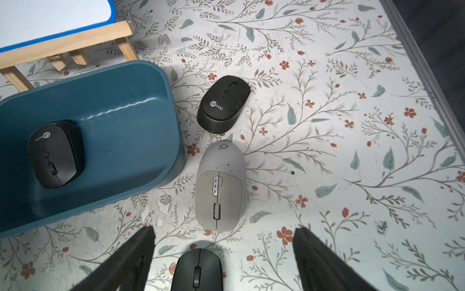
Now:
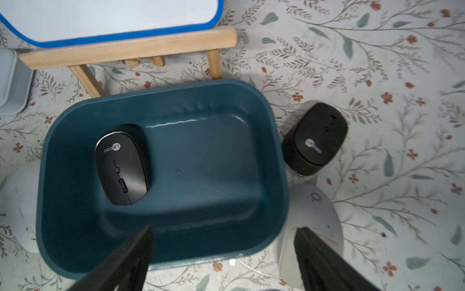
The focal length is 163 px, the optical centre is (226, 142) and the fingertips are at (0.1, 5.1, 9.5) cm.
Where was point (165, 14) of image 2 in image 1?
[71, 17]
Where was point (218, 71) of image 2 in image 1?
[131, 59]
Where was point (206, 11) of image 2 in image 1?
[103, 10]
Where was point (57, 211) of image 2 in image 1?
out of view
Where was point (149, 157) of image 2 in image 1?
[83, 145]
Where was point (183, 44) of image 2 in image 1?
[89, 37]
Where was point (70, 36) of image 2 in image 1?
out of view
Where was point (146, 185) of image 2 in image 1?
[77, 166]
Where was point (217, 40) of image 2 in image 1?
[115, 30]
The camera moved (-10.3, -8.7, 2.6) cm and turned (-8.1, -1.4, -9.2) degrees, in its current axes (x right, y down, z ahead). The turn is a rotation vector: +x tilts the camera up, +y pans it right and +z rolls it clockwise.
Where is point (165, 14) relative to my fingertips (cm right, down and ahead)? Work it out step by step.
Match in image 1: (71, 17)
Lens distortion: small
With the camera's turn undone = (71, 17) rotated by (8.1, 1.4, 9.2) degrees = (83, -48)
Disparity in x = 83 - 165 = -82 px
Pixels from centre = 83 - 226 = -143 px
Depth = (focal length * move right - pixels from centre * move ahead) / disparity = (163 * (-10.3) - (-143) * 2.6) / (-82) = (-1678.9 - (-371.8)) / (-82) = -1307.1 / (-82) = 15.9 cm
Right of the camera ~ -6.0 cm
Down from the camera ~ -11.7 cm
Offset = (right, down, depth) - fingertips = (-6.0, -11.7, 15.9) - (0.1, 5.1, 9.5) = (-6.1, -16.8, 6.4) cm
Between the fingers? no
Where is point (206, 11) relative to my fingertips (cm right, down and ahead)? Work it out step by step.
Match in image 1: (103, 10)
Lens distortion: small
With the camera's turn undone = (103, 10) rotated by (8.1, 1.4, 9.2) degrees = (119, -52)
Disparity in x = 119 - 206 = -87 px
Pixels from centre = 119 - 226 = -107 px
Depth = (focal length * move right - pixels from centre * move ahead) / disparity = (163 * (-10.3) - (-107) * 2.6) / (-87) = (-1678.9 - (-278.2)) / (-87) = -1400.7 / (-87) = 16.1 cm
Right of the camera ~ -2.0 cm
Down from the camera ~ -12.1 cm
Offset = (right, down, depth) - fingertips = (-2.0, -12.1, 16.1) - (0.1, 5.1, 9.5) = (-2.1, -17.2, 6.6) cm
Between the fingers? no
